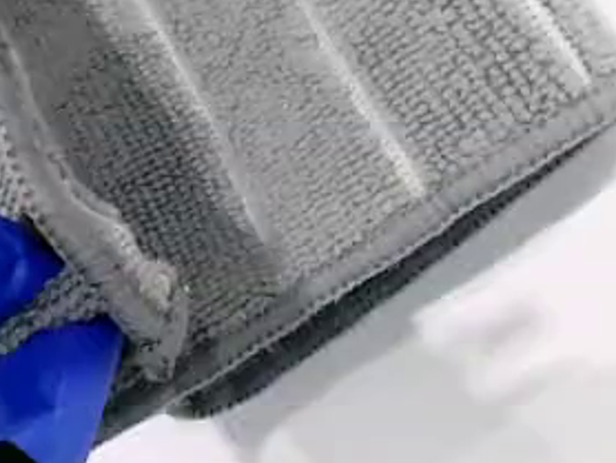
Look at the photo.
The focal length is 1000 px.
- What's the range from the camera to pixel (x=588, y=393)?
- Approx. 17.6 centimetres.
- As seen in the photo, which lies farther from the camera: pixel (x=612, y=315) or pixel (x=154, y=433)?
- Pixel (x=154, y=433).
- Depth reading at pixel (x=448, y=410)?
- Approx. 18.3 centimetres.
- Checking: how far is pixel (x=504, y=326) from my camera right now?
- Approx. 17.8 centimetres.
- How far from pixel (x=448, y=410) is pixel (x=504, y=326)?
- Approx. 1.8 centimetres.
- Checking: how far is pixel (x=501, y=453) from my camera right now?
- Approx. 18.2 centimetres.
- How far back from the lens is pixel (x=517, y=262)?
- Approx. 17.6 centimetres.
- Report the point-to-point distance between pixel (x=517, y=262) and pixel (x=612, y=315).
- Approx. 1.7 centimetres.
